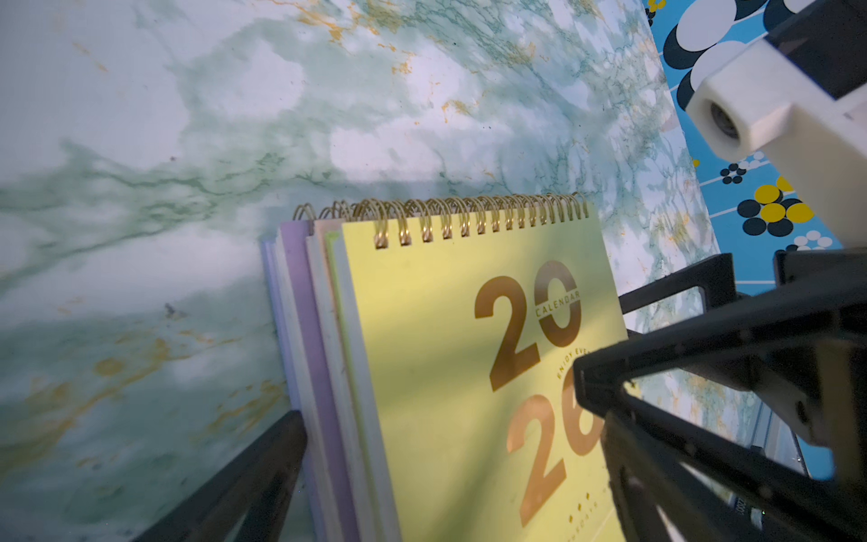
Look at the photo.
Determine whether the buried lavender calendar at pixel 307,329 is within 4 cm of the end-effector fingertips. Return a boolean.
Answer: False
